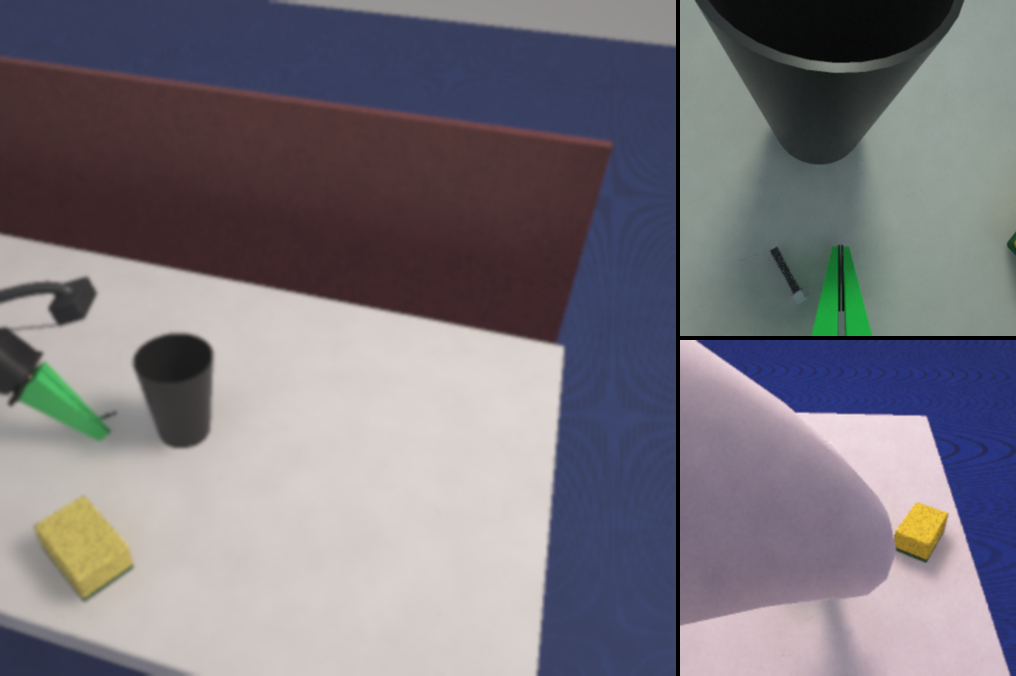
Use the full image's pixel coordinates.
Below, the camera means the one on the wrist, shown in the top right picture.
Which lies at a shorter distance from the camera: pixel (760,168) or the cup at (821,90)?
The cup at (821,90), I think.
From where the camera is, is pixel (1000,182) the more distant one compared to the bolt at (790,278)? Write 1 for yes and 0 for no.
1
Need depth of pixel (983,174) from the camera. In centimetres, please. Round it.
It's about 20 centimetres away.
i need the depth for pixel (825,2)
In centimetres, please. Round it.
Somewhere near 14 centimetres.
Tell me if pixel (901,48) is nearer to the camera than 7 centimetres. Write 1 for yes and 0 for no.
0
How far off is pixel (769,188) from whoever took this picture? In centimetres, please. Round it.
About 17 centimetres.
